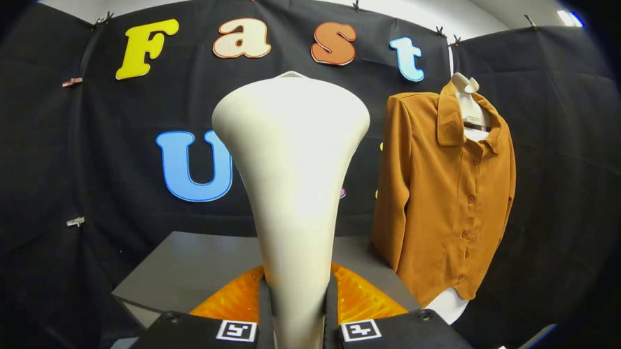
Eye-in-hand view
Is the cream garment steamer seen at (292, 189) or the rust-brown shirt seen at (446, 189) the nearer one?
the cream garment steamer
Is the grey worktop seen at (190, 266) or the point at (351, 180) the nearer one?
the grey worktop seen at (190, 266)
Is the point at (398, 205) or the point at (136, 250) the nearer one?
the point at (398, 205)
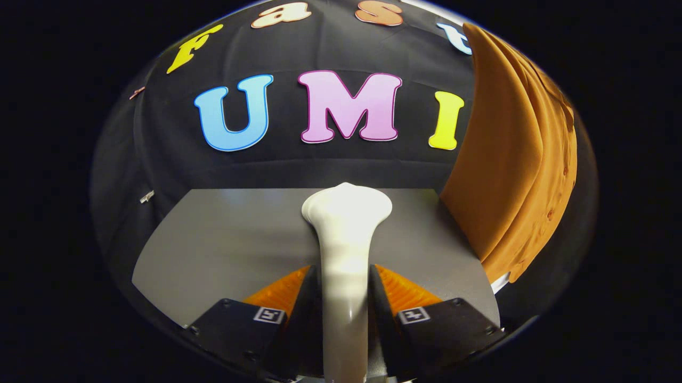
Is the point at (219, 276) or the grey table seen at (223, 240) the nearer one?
the point at (219, 276)
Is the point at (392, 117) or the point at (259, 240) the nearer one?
the point at (259, 240)
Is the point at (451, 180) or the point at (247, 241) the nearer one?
the point at (247, 241)
